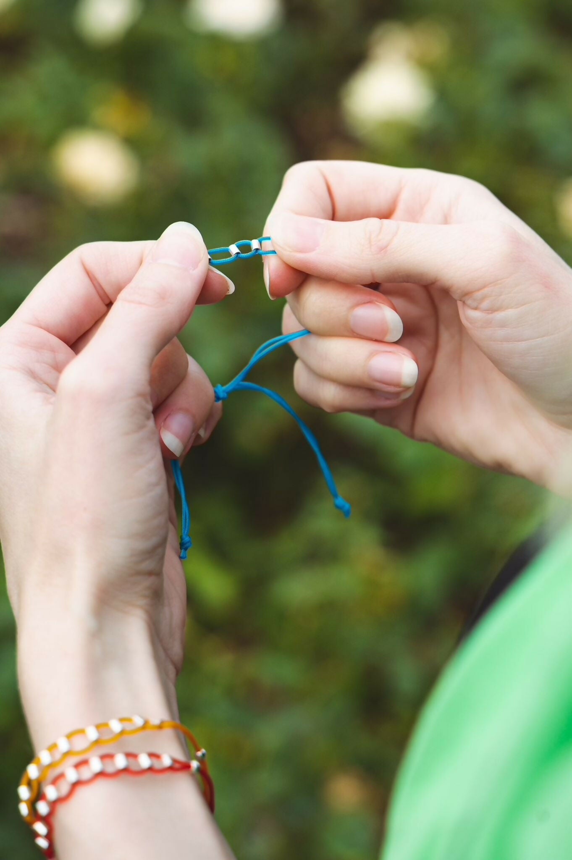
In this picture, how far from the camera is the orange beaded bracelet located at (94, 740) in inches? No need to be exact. It's about 15 inches away.
